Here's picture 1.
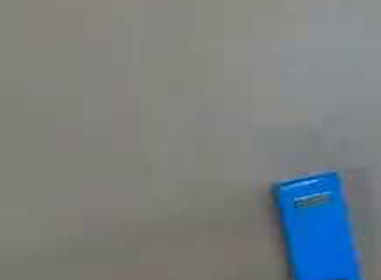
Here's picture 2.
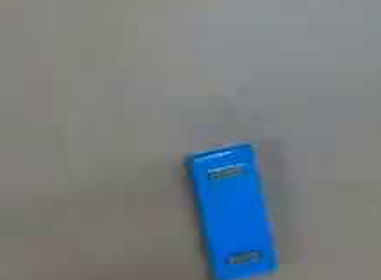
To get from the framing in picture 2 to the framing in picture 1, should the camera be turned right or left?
left
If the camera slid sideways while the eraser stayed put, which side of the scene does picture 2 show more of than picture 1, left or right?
right
